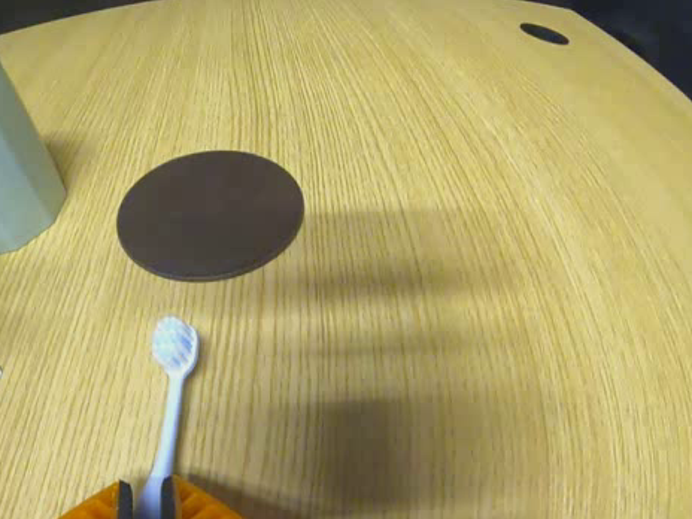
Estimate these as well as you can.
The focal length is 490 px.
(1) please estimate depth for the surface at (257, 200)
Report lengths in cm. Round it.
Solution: I'd say 21 centimetres.
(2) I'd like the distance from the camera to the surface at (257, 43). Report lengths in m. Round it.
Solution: I'd say 0.33 metres.
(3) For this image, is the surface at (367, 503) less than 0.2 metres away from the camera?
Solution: yes
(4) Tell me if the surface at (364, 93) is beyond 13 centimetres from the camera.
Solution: yes
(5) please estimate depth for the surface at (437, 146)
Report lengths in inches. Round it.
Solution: About 10 inches.
